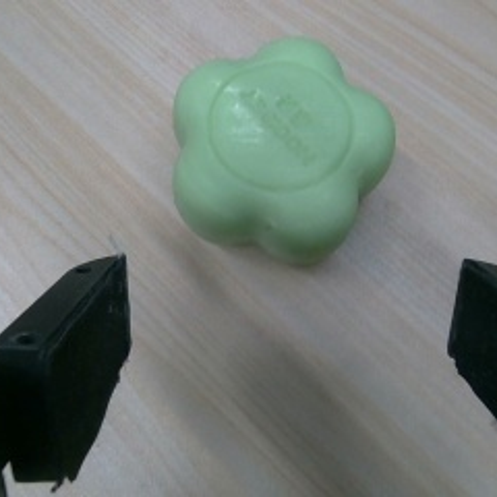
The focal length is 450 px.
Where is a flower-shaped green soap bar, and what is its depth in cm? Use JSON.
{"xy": [286, 135], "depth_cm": 12.0}
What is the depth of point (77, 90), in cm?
16.4
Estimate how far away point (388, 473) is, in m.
0.133
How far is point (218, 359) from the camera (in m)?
0.141
